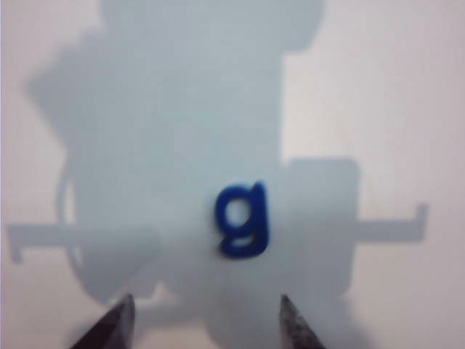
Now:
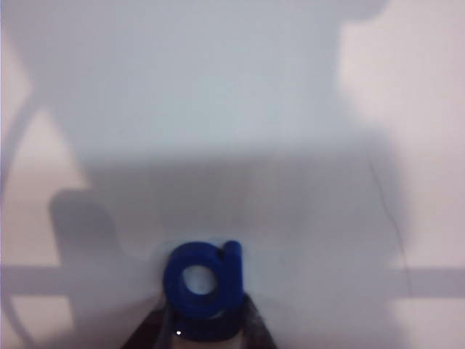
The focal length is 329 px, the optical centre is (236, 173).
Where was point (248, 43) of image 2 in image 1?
[263, 51]
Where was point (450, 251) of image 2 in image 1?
[407, 173]
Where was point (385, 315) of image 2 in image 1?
[372, 227]
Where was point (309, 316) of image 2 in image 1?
[320, 233]
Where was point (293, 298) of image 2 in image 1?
[308, 219]
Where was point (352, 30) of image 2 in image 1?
[322, 38]
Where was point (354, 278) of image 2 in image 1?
[346, 200]
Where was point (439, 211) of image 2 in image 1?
[394, 145]
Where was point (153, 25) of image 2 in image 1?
[208, 46]
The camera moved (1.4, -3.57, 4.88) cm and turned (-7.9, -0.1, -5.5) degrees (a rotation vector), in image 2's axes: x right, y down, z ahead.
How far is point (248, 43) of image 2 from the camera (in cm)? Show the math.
Same point in image 1: (263, 51)
Lens distortion: small
Corrected for the turn = (263, 51) rotated by (7.9, 0.1, 5.5) degrees = (280, 0)
Disparity in y = 0 - 43 = -43 px
Pixels from centre = 0 - 173 = -173 px
Depth = (focal length × move down - pixels from centre × move ahead) / disparity = (329 × (-3.57) - (-173) × 4.88) / (-43) = (-1174.53 - (-844.24)) / (-43) = -330.29 / (-43) = 7.7 cm
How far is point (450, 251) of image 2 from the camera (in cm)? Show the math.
Same point in image 1: (407, 173)
Lens distortion: small
Corrected for the turn = (407, 173) rotated by (7.9, 0.1, 5.5) degrees = (410, 144)
Disparity in y = 144 - 251 = -107 px
Pixels from centre = 144 - 173 = -29 px
Depth = (focal length × move down - pixels from centre × move ahead) / disparity = (329 × (-3.57) - (-29) × 4.88) / (-107) = (-1174.53 - (-141.52)) / (-107) = -1033.01 / (-107) = 9.7 cm
